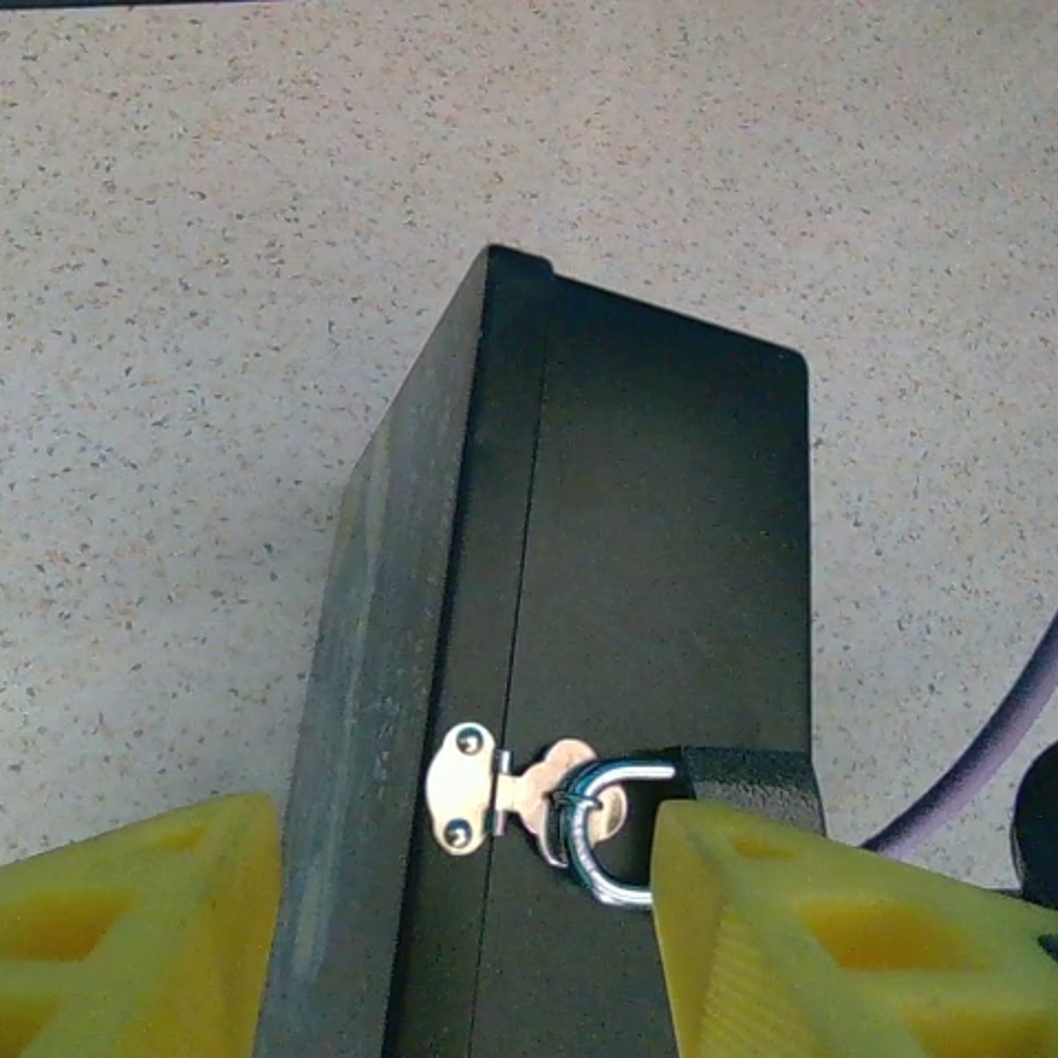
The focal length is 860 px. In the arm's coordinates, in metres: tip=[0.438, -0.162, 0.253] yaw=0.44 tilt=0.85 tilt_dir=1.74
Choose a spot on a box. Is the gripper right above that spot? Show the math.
Box: at (629, 508)
Where the gripper would land: (298, 829)
Gap right in the image ≈ 0.054 m
Gap up in the image ≈ 0.066 m
Image right, in the arm's axes = (cos(yaw), sin(yaw)) = (cos(0.44), sin(0.44)) = (0.905, 0.426)
Image up, in the arm's axes = (-sin(yaw), cos(yaw)) = (-0.426, 0.905)
Move = gap right · image right + gap up · image up = 0.054 · (0.905, 0.426) + 0.066 · (-0.426, 0.905) = (0.021, 0.083) m
Goal = tip + move = (0.438, -0.162) + (0.021, 0.083) = (0.459, -0.079) m
Length of the move = √(0.021² + 0.083²) = 0.086 m
Lined up (within 0.02 m)? 0.086 ≥ 0.02, so no
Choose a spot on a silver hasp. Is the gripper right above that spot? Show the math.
Silver hasp: at (486, 787)
Where the gripper would land: (298, 829)
Gap right in the image ≈ 0.023 m
Gap up in the image ≈ 0.008 m
Image right, in the arm's axes = (cos(yaw), sin(yaw)) = (cos(0.44), sin(0.44)) = (0.905, 0.426)
Image up, in the arm's axes = (-sin(yaw), cos(yaw)) = (-0.426, 0.905)
Move = gap right · image right + gap up · image up = 0.023 · (0.905, 0.426) + 0.008 · (-0.426, 0.905) = (0.017, 0.017) m
Goal = tip + move = (0.438, -0.162) + (0.017, 0.017) = (0.455, -0.145) m
Length of the move = √(0.017² + 0.017²) = 0.024 m
Lined up (within 0.02 m)? 0.024 ≥ 0.02, so no
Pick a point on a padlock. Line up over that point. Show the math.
Padlock: at (750, 776)
Where the gripper would land: (298, 829)
Gap right in the image ≈ 0.072 m
Gap up in the image ≈ 0.012 m
Image right, in the arm's axes = (cos(yaw), sin(yaw)) = (cos(0.44), sin(0.44)) = (0.905, 0.426)
Image up, in the arm's axes = (-sin(yaw), cos(yaw)) = (-0.426, 0.905)
Move = gap right · image right + gap up · image up = 0.072 · (0.905, 0.426) + 0.012 · (-0.426, 0.905) = (0.060, 0.042) m
Goal = tip + move = (0.438, -0.162) + (0.060, 0.042) = (0.498, -0.120) m
Length of the move = √(0.060² + 0.042²) = 0.073 m
Lined up to begin with (within 0.02 m)? 0.073 ≥ 0.02, so no
